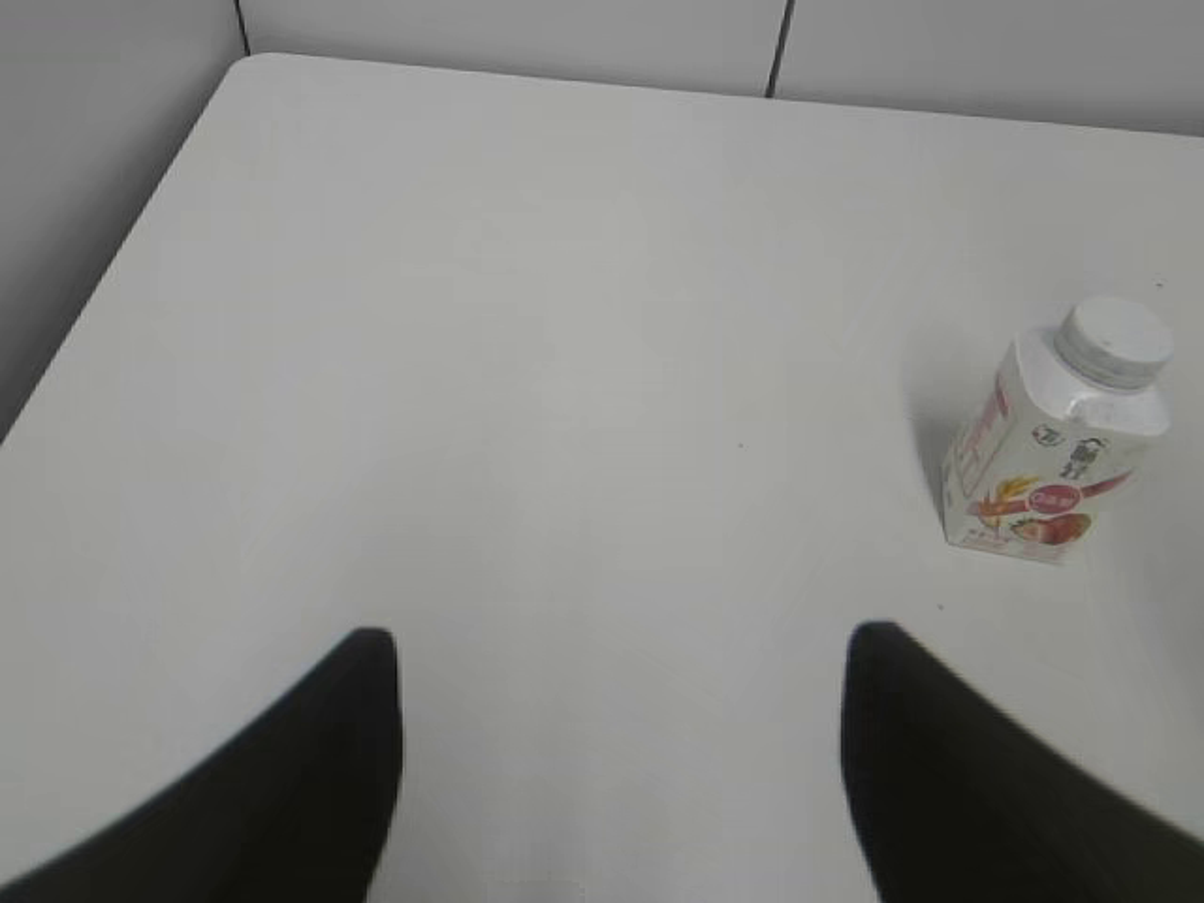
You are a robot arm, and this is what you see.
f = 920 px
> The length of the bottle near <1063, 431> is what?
12.7 centimeters
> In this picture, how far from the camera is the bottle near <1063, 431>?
36.3 centimeters
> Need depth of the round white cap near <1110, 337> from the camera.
35.4 centimeters
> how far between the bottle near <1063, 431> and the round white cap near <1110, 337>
3.9 centimeters
